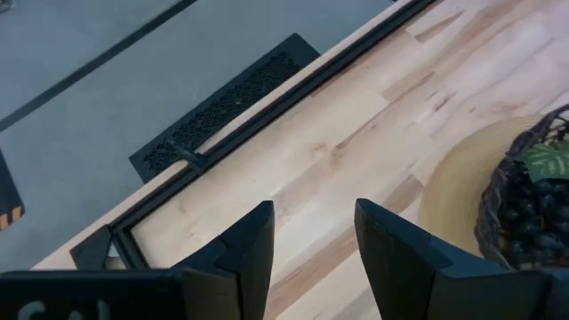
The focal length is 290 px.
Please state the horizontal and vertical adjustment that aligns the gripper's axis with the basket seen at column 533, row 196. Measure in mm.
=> right: 273; down: 92
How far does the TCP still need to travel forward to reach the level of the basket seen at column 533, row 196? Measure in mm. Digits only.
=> 199
